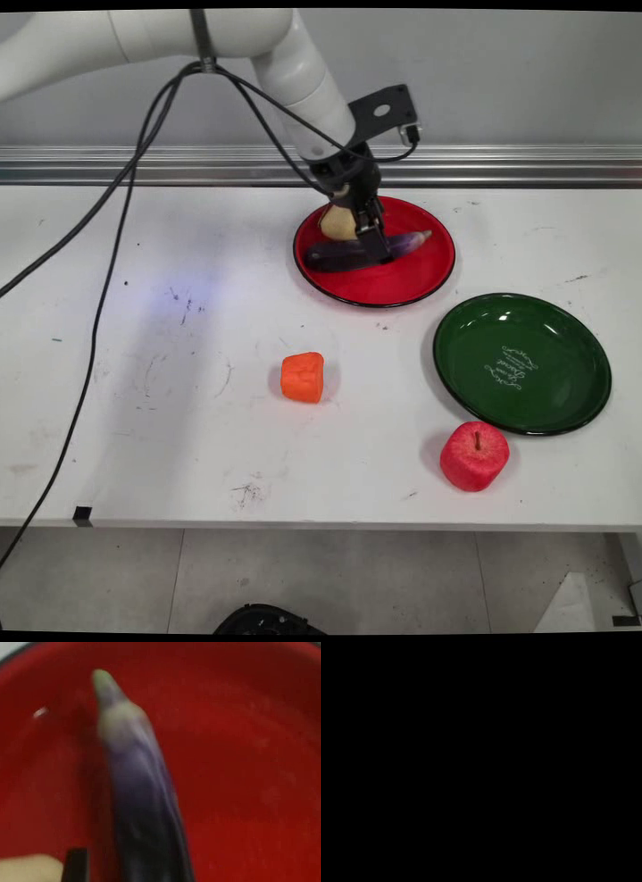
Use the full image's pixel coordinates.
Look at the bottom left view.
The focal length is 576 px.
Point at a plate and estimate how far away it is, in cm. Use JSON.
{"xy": [270, 724], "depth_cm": 26.7}
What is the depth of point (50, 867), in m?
0.236
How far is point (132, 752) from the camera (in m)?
0.249
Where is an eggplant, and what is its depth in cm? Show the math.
Pixel: (142, 818)
Endpoints: (113, 821), (178, 805)
Apparent size = √((178 - 113)² + (821 - 805)²) = 67 px
Actual size ≈ 2.9 cm
Distance from the camera = focal length × actual size / apparent size = 576 × 2.9 / 67 = 24.9 cm
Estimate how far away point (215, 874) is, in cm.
26.0
